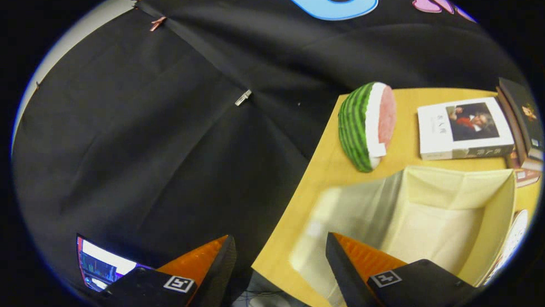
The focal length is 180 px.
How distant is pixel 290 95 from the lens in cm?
89.6

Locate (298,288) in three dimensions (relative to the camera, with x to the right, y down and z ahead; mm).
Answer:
(60, 389, 335)

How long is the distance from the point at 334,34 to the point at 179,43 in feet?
2.458

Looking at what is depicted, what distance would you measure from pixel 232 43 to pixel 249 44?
0.305 ft

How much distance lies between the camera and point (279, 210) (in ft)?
3.490

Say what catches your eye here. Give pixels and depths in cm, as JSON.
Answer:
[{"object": "box", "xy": [420, 219], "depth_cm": 23.6}, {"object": "table", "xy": [320, 180], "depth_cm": 57.7}]

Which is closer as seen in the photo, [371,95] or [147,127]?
[371,95]

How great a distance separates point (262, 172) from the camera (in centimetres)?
101.1

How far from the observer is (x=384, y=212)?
0.235m

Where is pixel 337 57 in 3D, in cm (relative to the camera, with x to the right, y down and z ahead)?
(25.4, -45.2, 61.5)

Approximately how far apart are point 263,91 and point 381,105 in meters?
0.672

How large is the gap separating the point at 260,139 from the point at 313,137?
32.6 cm

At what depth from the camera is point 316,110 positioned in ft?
3.005

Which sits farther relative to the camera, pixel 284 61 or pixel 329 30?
pixel 284 61

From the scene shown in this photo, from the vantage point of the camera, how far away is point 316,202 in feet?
1.712

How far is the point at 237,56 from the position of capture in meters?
0.775

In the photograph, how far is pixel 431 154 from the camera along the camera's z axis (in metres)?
0.311

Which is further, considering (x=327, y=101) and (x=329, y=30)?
(x=327, y=101)
